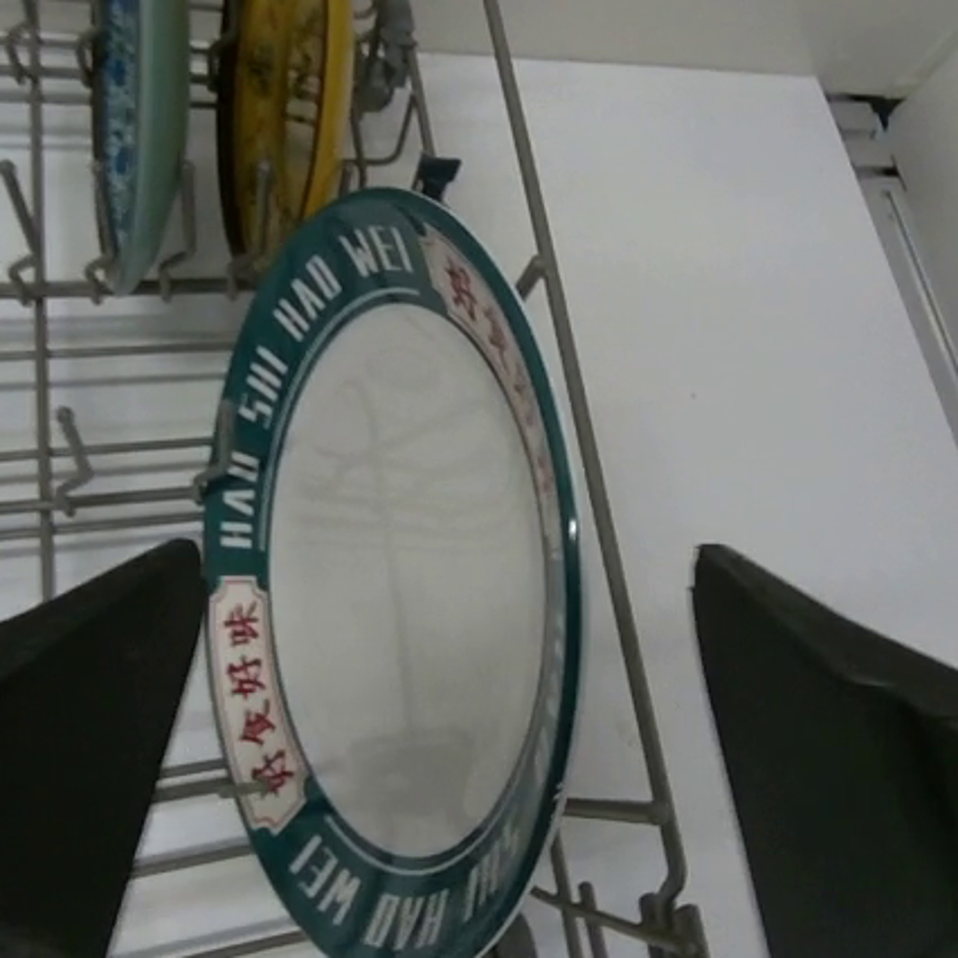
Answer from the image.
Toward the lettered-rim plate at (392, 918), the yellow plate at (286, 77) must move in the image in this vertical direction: down.
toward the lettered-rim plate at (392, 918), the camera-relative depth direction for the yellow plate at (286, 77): closer
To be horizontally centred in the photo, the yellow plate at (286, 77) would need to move right.
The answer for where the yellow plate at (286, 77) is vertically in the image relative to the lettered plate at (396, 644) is up.
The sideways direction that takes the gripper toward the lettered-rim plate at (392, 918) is left.
